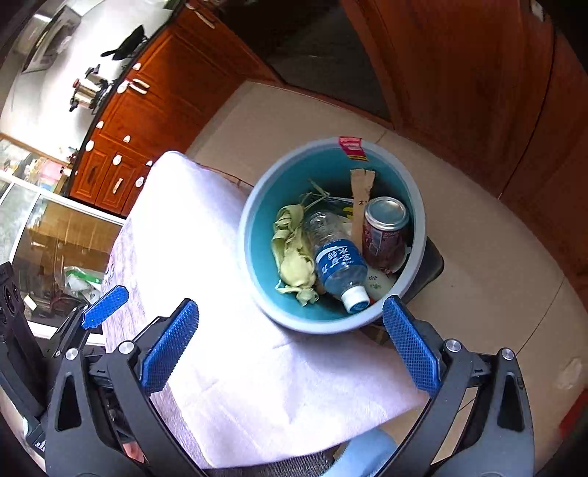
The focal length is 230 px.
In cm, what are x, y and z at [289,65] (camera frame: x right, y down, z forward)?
(-0.4, -63.8, 66.4)

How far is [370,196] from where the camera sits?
11.98 inches

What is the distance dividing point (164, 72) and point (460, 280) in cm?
160.6

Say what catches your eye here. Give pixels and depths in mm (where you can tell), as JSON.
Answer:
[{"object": "clear plastic bottle", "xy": [336, 257]}, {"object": "tiled floor", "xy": [496, 279]}, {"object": "forked wooden strip", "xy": [360, 200]}, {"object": "red drink can", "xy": [384, 235], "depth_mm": 245}]

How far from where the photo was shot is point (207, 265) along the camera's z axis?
9.98 inches

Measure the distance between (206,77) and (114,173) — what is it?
823 millimetres

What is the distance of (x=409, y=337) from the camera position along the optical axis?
78 millimetres

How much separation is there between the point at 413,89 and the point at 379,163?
29.3cm

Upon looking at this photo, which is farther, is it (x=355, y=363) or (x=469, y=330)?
(x=469, y=330)

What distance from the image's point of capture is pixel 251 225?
310 mm

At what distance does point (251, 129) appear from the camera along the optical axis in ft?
3.48

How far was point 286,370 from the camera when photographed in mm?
202

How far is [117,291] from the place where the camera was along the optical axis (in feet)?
0.57

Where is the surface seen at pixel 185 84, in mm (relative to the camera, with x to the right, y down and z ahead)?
(-620, -895, 994)

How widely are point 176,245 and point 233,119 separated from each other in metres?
1.15

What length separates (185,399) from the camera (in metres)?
0.22

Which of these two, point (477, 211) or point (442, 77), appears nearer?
point (442, 77)

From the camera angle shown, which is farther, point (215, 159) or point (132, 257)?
point (215, 159)
